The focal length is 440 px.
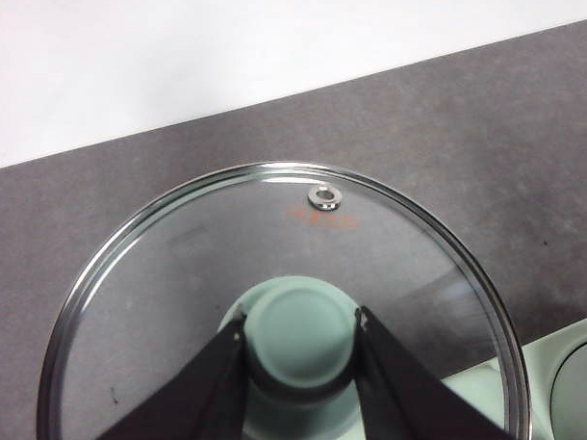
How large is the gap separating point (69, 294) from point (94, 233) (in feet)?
1.068

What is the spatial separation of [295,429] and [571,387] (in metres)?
0.306

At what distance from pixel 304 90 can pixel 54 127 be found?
291 millimetres

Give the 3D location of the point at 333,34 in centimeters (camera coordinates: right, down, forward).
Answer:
(4.6, -21.2, 49.9)

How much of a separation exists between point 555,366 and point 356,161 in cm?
28.3

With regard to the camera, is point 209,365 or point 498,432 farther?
point 209,365

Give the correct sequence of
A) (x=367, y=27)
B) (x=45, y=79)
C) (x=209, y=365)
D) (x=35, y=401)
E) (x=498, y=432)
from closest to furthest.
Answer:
(x=498, y=432) < (x=209, y=365) < (x=35, y=401) < (x=45, y=79) < (x=367, y=27)

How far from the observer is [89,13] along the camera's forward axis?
0.379 metres

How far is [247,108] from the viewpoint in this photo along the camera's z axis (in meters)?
0.546

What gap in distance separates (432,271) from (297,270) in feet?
0.182

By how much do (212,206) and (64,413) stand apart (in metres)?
0.085

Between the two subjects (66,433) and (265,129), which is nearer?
(66,433)

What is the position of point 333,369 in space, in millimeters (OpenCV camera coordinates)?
(9, 34, 100)

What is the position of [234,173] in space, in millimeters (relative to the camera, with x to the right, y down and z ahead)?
(-23, -18, 174)

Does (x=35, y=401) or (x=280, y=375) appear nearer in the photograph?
(x=280, y=375)

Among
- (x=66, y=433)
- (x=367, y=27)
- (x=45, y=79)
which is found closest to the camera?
(x=66, y=433)

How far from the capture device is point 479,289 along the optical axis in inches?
6.45

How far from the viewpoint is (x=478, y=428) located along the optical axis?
69mm

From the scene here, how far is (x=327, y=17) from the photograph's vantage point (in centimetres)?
47.6

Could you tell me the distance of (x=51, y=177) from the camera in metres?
0.486

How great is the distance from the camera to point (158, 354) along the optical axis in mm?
186

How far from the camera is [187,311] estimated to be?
0.594 ft

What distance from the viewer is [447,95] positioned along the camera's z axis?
0.569 metres
